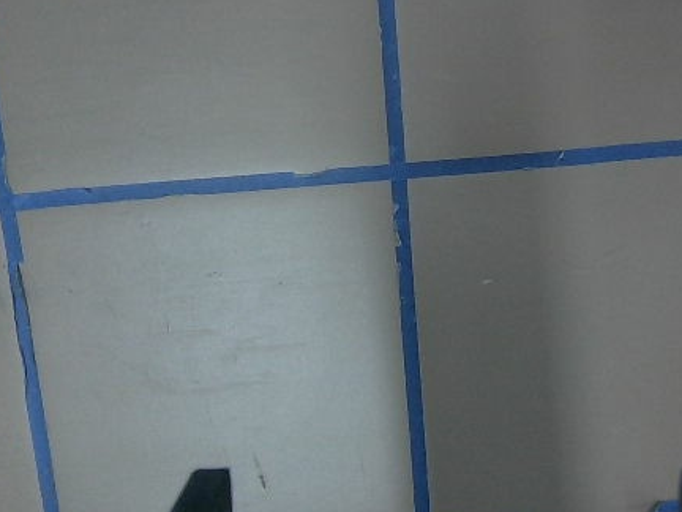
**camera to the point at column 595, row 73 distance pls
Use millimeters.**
434 millimetres.

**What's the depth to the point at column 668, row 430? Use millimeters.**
475 millimetres.

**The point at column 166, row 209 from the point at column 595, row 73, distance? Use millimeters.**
277 millimetres.

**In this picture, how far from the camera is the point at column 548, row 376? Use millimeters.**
472 millimetres.

